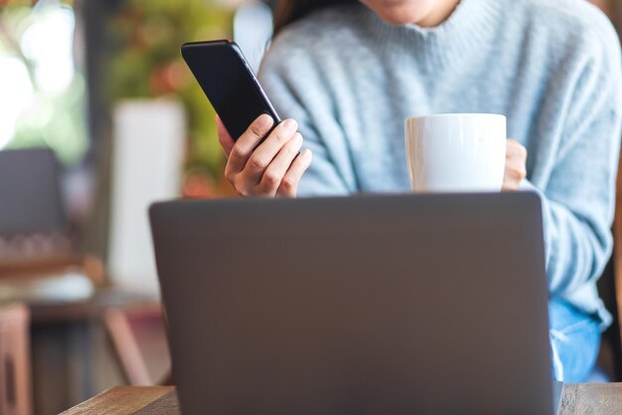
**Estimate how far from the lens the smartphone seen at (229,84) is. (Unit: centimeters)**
136.3

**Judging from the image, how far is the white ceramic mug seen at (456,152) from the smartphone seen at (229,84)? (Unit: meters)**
0.233

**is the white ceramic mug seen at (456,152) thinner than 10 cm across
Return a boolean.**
true

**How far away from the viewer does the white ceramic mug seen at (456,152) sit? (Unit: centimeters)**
126.3

